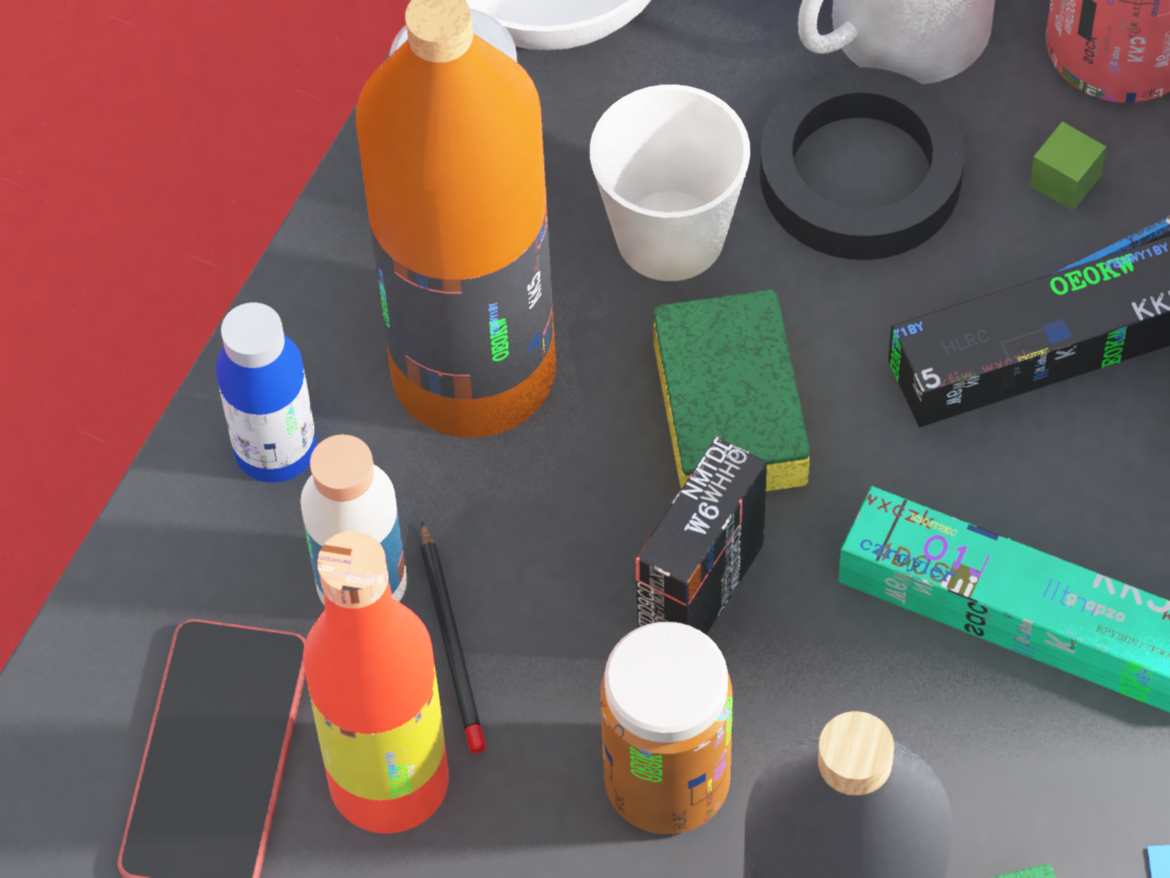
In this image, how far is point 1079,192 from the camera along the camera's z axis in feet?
6.408

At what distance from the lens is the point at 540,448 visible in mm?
1897

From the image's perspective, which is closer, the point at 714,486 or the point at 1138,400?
the point at 714,486

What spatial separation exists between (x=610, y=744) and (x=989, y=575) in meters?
0.222

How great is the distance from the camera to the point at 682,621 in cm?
179.3

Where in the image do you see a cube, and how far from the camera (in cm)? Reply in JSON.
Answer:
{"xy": [1068, 166], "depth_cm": 194.3}

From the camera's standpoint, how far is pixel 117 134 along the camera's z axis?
2791mm

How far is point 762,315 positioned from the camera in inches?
74.53

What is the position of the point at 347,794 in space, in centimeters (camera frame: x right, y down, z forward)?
(-11.6, 17.3, 176.3)

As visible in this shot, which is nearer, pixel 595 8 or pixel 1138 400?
pixel 1138 400

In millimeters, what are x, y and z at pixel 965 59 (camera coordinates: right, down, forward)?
(210, -209, 2002)

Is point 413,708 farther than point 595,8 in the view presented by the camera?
No

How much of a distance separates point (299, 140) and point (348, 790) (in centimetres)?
110.7

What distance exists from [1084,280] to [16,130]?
45.29 inches

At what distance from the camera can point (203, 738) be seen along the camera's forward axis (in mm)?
1809

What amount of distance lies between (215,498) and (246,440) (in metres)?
0.047

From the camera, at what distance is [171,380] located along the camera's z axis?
2.680m

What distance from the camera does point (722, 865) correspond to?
5.830ft
